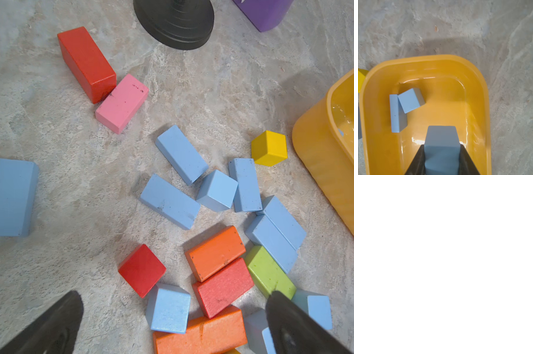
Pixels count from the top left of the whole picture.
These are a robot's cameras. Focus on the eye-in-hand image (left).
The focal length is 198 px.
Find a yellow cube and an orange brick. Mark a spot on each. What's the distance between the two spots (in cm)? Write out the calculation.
Yellow cube: at (268, 149), depth ≈ 22.9 cm
Orange brick: at (215, 252), depth ≈ 19.6 cm
Difference in the image plane ≈ 12.2 cm
Depth difference = 22.9 - 19.6 = 3.3 cm
Total distance = sqrt(difference in the image plane^2 + depth difference^2) = sqrt(12.2^2 + 3.3^2) = 12.6 cm
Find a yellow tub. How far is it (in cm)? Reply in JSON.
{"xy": [329, 184], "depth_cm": 25.3}
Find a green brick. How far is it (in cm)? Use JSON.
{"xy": [268, 273], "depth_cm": 20.8}
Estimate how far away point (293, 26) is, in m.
0.342
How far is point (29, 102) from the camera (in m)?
0.192
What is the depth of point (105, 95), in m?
0.210
